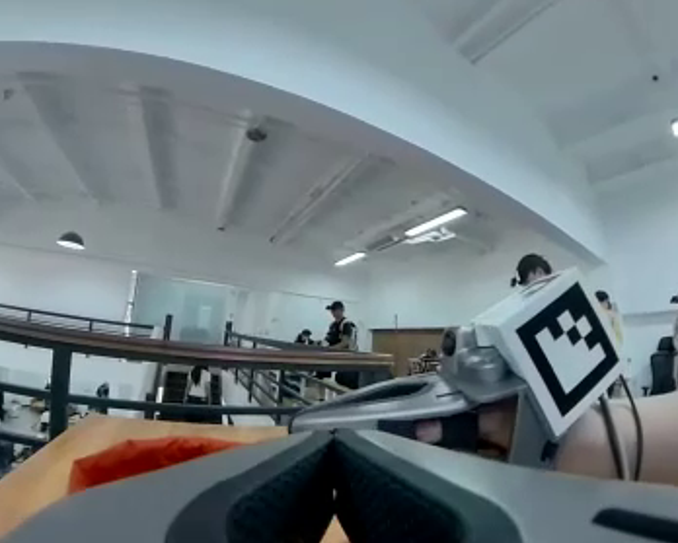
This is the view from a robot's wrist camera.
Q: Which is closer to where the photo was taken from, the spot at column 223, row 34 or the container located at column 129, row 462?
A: The container located at column 129, row 462, by the look of it.
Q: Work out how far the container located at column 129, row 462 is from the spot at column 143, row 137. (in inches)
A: Just about 171.3 inches.
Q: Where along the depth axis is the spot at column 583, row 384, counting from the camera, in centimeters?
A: Roughly 11.8 centimeters.
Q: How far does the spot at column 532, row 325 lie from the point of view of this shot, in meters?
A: Somewhere near 0.130 meters.
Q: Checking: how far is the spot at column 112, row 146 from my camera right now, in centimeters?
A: Maybe 332.4 centimeters.
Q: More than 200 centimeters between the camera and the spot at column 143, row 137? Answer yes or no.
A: yes
